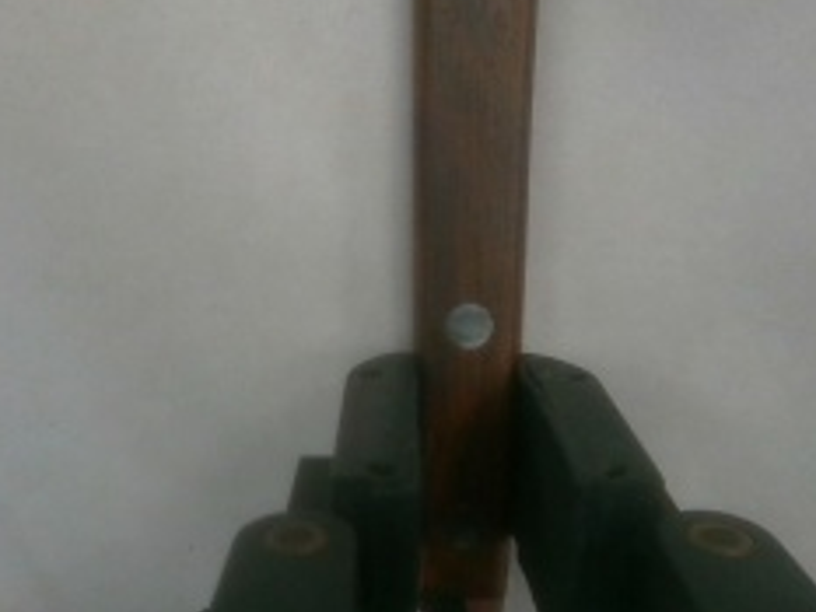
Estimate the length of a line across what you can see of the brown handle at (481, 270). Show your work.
Physical span ≈ 1.2 cm
Edge pixels: (414, 270), (523, 271)
Apparent span = √((523 − 414)² + (271 − 270)²) = 109 px
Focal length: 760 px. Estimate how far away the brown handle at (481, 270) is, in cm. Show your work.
Distance from the camera = focal length × physical span / apparent span = 760 × 1.2 / 109 = 8.4 cm
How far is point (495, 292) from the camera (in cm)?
8.6
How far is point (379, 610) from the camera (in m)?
0.069
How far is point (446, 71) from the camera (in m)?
0.083
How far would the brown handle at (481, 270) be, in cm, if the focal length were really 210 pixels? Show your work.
Distance from the camera = focal length × physical span / apparent span = 210 × 1.2 / 109 = 2.3 cm
